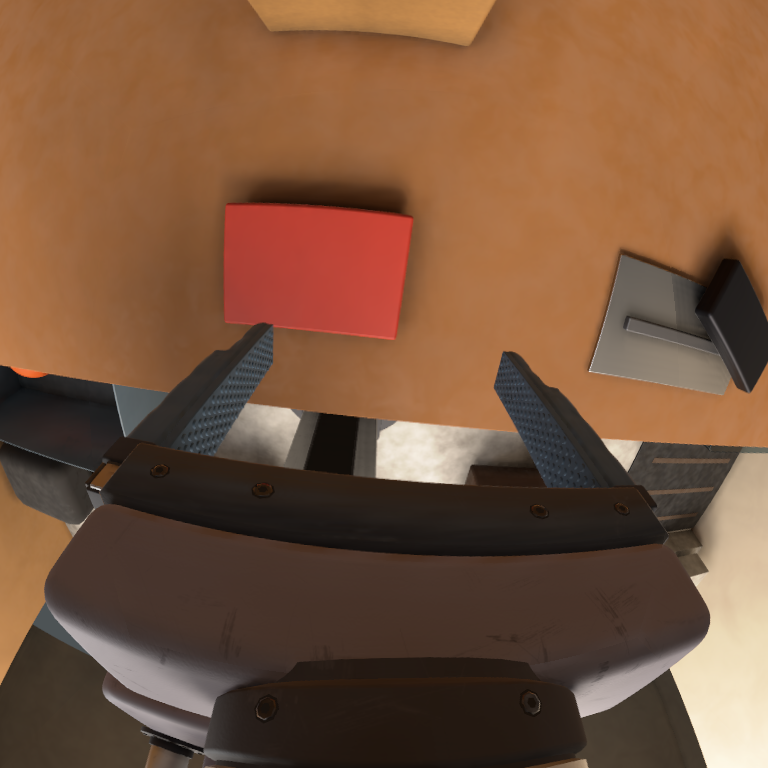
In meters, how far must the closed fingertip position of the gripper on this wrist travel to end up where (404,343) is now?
0.148

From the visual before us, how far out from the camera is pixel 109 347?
1.152 feet

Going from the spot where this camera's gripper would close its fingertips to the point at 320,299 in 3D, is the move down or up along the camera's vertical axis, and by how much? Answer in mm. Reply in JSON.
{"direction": "up", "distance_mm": 57}

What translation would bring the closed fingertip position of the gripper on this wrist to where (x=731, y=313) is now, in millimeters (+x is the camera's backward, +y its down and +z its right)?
(-82, -64, 391)

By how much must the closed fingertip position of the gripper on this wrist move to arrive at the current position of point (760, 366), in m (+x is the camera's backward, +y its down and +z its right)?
(-0.102, -0.007, 0.484)

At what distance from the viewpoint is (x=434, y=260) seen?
319 mm

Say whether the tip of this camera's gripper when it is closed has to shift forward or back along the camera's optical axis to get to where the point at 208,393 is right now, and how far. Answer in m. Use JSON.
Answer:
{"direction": "back", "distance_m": 0.085}

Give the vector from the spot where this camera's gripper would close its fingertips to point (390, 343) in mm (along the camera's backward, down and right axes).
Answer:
(-145, -23, 4)

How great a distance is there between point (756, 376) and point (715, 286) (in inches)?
5.84

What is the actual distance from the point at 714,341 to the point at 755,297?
0.085 m

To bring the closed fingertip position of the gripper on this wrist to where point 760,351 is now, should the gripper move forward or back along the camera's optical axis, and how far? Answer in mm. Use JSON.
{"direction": "forward", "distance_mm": 96}

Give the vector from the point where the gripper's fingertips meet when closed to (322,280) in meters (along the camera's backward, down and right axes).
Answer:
(-0.097, -0.072, -0.054)

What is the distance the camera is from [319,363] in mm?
362

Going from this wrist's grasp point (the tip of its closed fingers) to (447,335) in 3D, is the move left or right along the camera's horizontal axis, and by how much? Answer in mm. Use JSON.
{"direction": "right", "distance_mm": 58}

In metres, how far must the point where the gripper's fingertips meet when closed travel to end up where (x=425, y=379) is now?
0.167

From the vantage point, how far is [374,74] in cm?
24.4

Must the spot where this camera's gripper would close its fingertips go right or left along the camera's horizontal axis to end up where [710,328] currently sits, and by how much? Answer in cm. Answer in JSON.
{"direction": "right", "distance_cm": 36.8}

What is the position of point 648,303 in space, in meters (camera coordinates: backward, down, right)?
(-0.324, -0.086, 0.281)

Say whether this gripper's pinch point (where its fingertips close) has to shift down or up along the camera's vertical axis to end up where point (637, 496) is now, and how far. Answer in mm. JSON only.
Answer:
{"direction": "down", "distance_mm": 45}

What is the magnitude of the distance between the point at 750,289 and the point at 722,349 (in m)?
0.084
